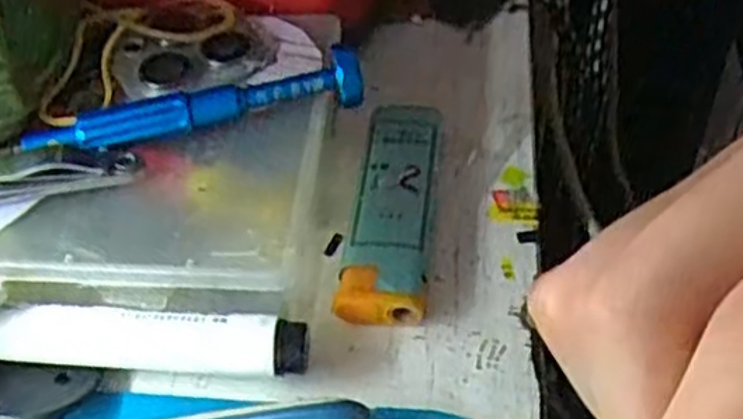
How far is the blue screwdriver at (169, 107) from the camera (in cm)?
23.6
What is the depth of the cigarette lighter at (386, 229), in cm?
24.9
